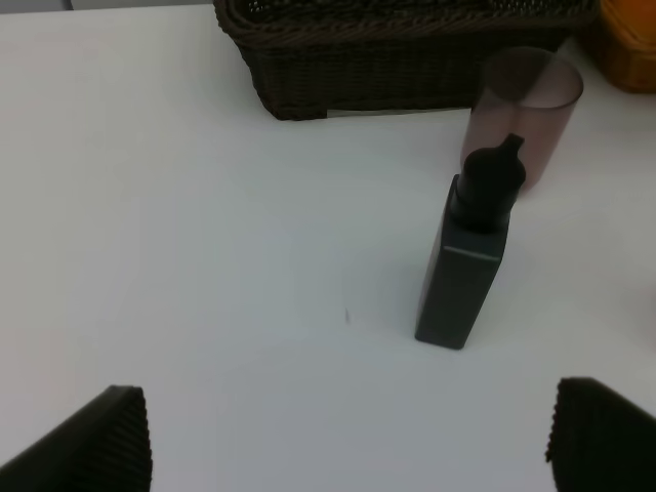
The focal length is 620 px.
Prompt: Which direction and how far sideways to align the fingertips with the mauve cup?
A: right by 126 millimetres B: left by 126 millimetres
Response: A

Prompt: Give the distance from the end effector fingertips to the dark green pump bottle.
A: 68 millimetres B: 122 millimetres C: 221 millimetres
Response: C

Prompt: Estimate how far from the lens the mauve cup is.
A: 731 millimetres B: 1267 millimetres C: 422 millimetres D: 244 millimetres
Response: C

Prompt: How far must the end effector travel sideways and vertically to aim directly at the dark basket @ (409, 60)?
A: right by 57 millimetres / down by 20 millimetres B: left by 57 millimetres / down by 20 millimetres C: left by 57 millimetres / up by 20 millimetres D: right by 57 millimetres / up by 20 millimetres
Response: D

Prompt: What is the distance between the camera and the dark basket?
A: 299 millimetres B: 483 millimetres C: 115 millimetres D: 185 millimetres
Response: B

